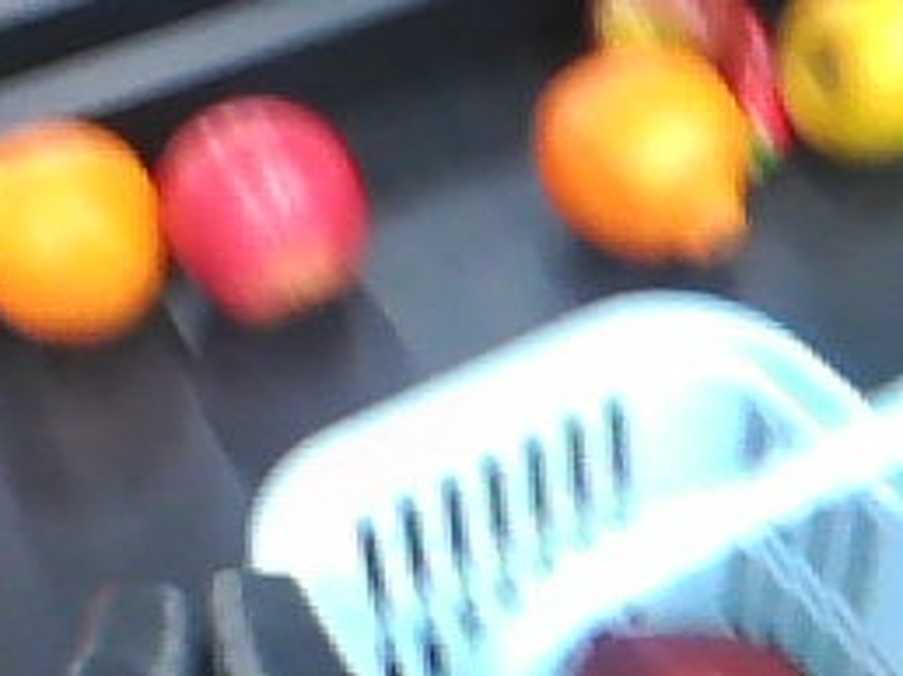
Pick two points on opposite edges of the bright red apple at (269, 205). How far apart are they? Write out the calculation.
True size ≈ 9.2 cm
Edges: (168, 239), (357, 176)
Apparent size = √((357 − 168)² + (239 − 176)²) = 199 px
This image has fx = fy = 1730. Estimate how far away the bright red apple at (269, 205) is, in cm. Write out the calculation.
Distance = focal length × true size / apparent size = 1730 × 9.2 / 199 = 80.0 cm
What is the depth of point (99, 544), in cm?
74.0
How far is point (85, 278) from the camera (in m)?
0.793
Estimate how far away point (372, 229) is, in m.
0.871
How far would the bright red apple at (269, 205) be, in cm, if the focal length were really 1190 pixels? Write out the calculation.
Distance = focal length × true size / apparent size = 1190 × 9.2 / 199 = 55.0 cm
